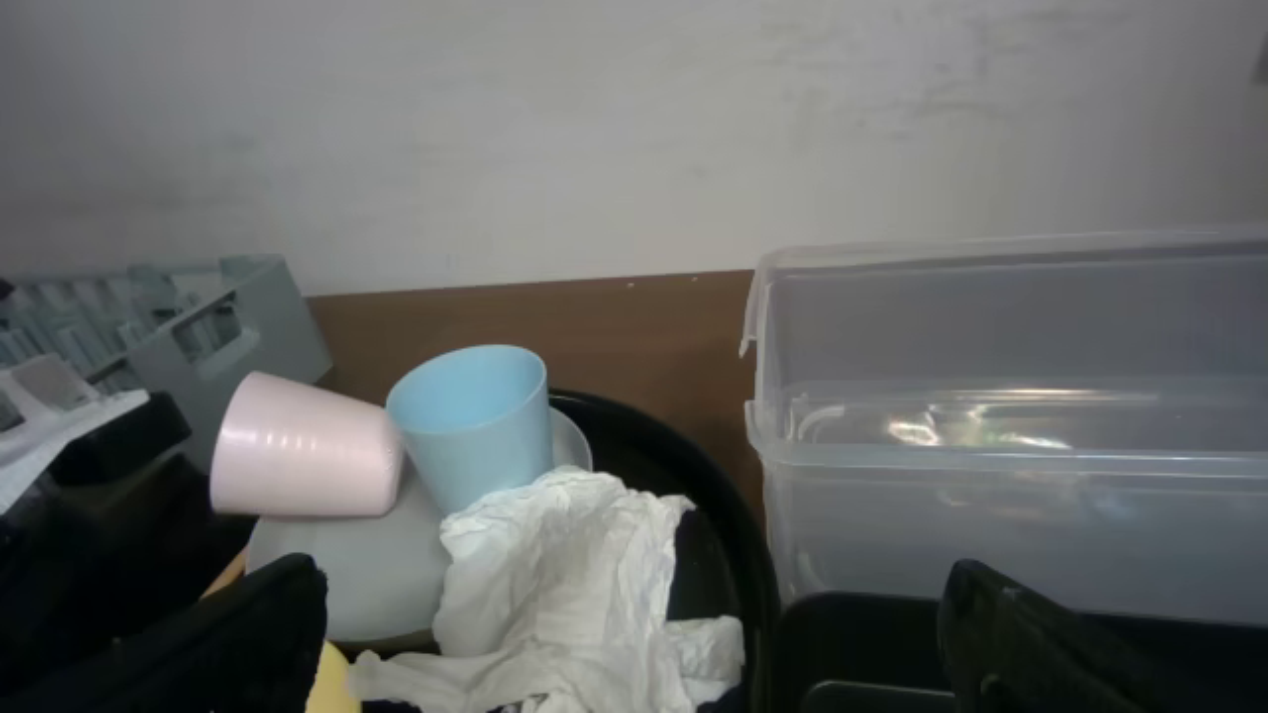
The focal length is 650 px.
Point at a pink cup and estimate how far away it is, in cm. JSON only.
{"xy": [306, 462], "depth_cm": 30.8}
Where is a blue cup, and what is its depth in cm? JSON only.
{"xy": [468, 407], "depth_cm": 34.6}
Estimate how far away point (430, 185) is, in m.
0.629
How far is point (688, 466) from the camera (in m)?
0.355
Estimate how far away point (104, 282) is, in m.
0.569
